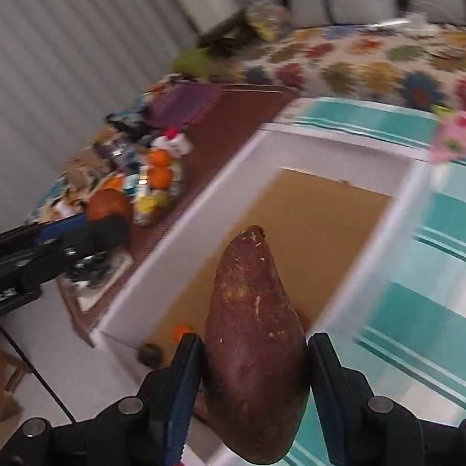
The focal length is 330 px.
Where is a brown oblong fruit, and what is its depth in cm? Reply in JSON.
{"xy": [255, 371], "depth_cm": 10.0}
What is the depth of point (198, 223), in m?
0.549
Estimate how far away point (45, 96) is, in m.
2.065
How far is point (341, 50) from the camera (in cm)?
101.9
